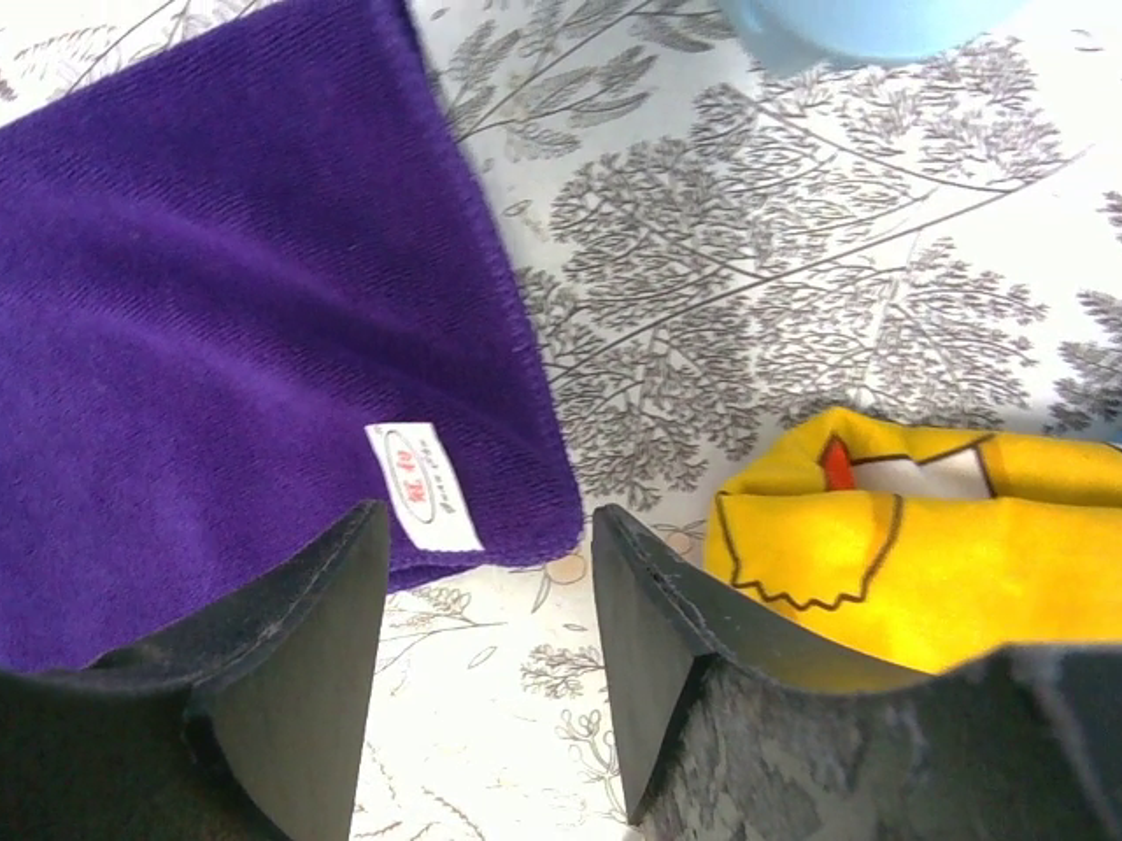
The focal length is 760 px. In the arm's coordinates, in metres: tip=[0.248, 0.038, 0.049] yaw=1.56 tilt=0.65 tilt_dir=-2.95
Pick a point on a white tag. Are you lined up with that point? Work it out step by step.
White tag: at (432, 512)
Where the gripper would land if it went straight down: (510, 467)
Gap right in the picture ≈ -0.020 m
Gap up in the picture ≈ -0.013 m
Picture right, in the arm's axes = (cos(yaw), sin(yaw)) = (cos(1.56), sin(1.56)) = (0.011, 1.000)
Picture up, in the arm's axes = (-sin(yaw), cos(yaw)) = (-1.000, 0.011)
Move = gap right × picture right + gap up × picture up = -0.020 × (0.011, 1.000) + (-0.013) × (-1.000, 0.011) = (0.013, -0.020) m
Goal = tip + move = (0.248, 0.038) + (0.013, -0.020) = (0.261, 0.018) m
Length of the move = √(0.013² + (-0.020)²) = 0.024 m
Lined up (within 0.02 m)? 0.024 ≥ 0.02, so no
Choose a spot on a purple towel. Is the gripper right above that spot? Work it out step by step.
Purple towel: at (85, 346)
Where the gripper would land if it went straight down: (510, 467)
Gap right in the picture ≈ -0.113 m
Gap up in the picture ≈ 0.026 m
Picture right, in the arm's axes = (cos(yaw), sin(yaw)) = (cos(1.56), sin(1.56)) = (0.011, 1.000)
Picture up, in the arm's axes = (-sin(yaw), cos(yaw)) = (-1.000, 0.011)
Move = gap right × picture right + gap up × picture up = -0.113 × (0.011, 1.000) + 0.026 × (-1.000, 0.011) = (-0.027, -0.113) m
Goal = tip + move = (0.248, 0.038) + (-0.027, -0.113) = (0.221, -0.075) m
Length of the move = √((-0.027)² + (-0.113)²) = 0.116 m
Lined up (within 0.02 m)? 0.116 ≥ 0.02, so no
